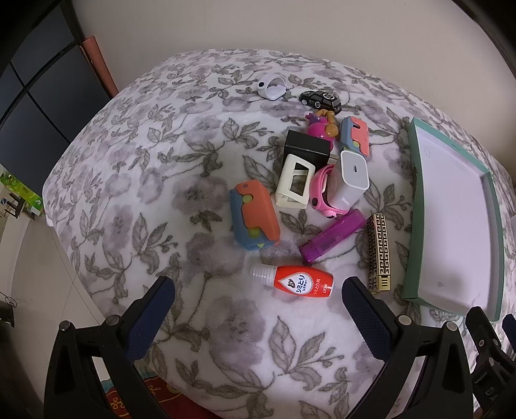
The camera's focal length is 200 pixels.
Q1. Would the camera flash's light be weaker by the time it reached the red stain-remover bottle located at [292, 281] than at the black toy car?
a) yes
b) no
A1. b

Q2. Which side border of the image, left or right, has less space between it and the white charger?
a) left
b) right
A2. b

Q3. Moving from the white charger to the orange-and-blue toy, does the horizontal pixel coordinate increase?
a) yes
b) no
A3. b

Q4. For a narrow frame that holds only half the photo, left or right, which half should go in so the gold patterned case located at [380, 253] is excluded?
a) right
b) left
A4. b

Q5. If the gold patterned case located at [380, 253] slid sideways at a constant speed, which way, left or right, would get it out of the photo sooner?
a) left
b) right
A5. b

